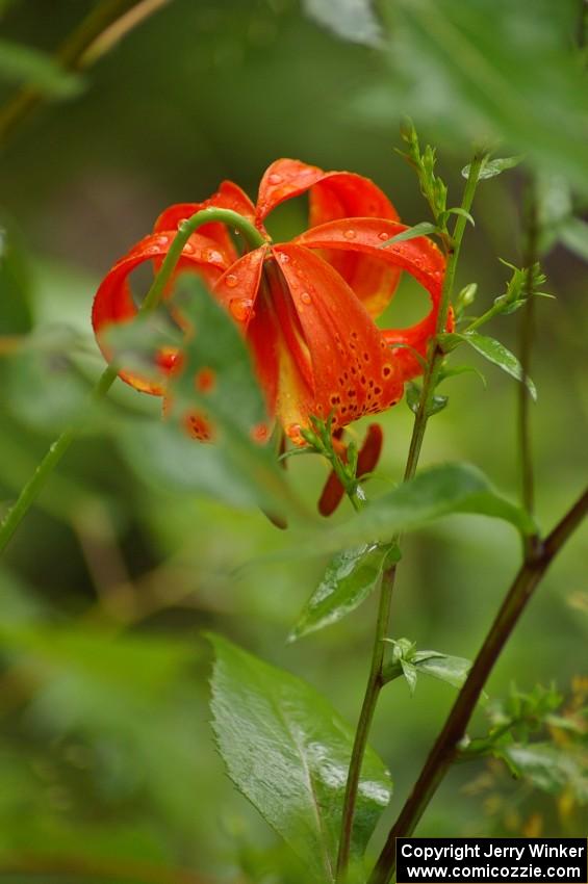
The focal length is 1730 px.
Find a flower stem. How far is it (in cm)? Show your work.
Position in the image: (389, 574)
Edges: (337, 876), (478, 153)
Size in the image = sqrt((478 - 337)^2 + (876 - 153)^2) = 737 px
Actual size: about 16.1 cm
Depth = focal length * actual size / size in the image = 1730 * 16.1 / 737 = 37.8 cm
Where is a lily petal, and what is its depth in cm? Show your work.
Position in the image: (335, 345)
Edges: (302, 248), (360, 416)
Size in the image = sqrt((360 - 302)^2 + (416 - 248)^2) = 178 px
Actual size: about 4.4 cm
Depth = focal length * actual size / size in the image = 1730 * 4.4 / 178 = 42.8 cm
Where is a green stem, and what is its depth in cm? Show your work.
Position in the image: (525, 360)
Edges: (525, 507), (531, 182)
Size in the image = sqrt((531 - 525)^2 + (507 - 182)^2) = 325 px
Actual size: about 7.3 cm
Depth = focal length * actual size / size in the image = 1730 * 7.3 / 325 = 38.9 cm
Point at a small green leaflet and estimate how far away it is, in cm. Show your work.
Position in the image: (291, 756)
Edges: (210, 635), (358, 856)
Size in the image = sqrt((358 - 210)^2 + (856 - 635)^2) = 266 px
Actual size: about 6.4 cm
Depth = focal length * actual size / size in the image = 1730 * 6.4 / 266 = 41.6 cm
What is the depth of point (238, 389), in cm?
31.0
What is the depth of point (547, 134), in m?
0.29
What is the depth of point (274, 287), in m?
0.45
